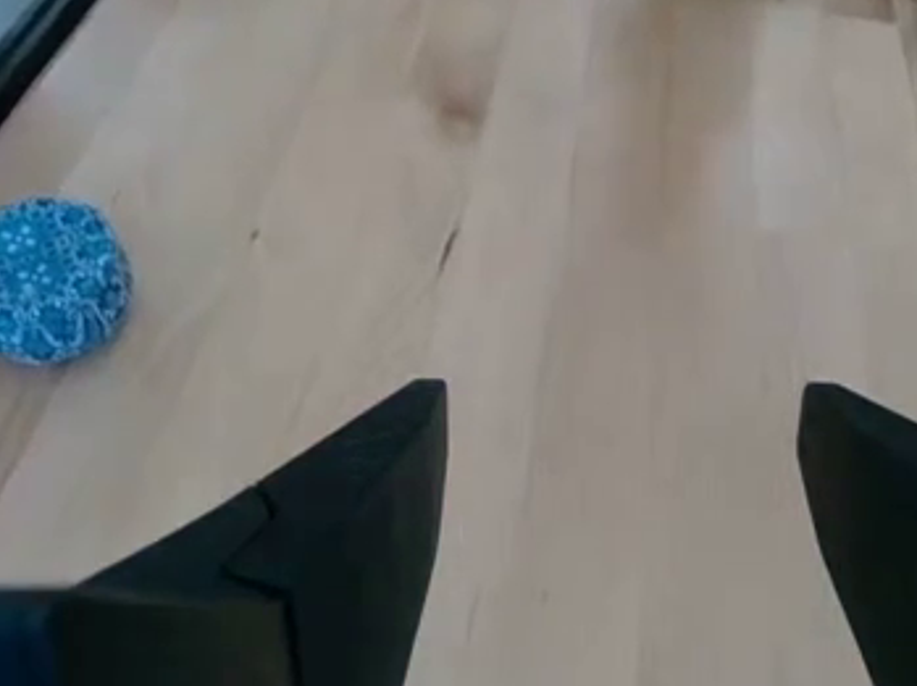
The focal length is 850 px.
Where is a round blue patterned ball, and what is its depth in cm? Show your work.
Pixel: (35, 274)
Endpoints: (1, 208), (75, 357)
Size in pixels = sqrt((75 - 1)**2 + (357 - 208)**2) = 166 px
Actual size ~ 6.5 cm
Distance from the camera = focal length * actual size / size in pixels = 850 * 6.5 / 166 = 33.3 cm
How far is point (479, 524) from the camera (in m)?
0.32
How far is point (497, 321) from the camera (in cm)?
37.1
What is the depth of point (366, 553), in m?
0.07
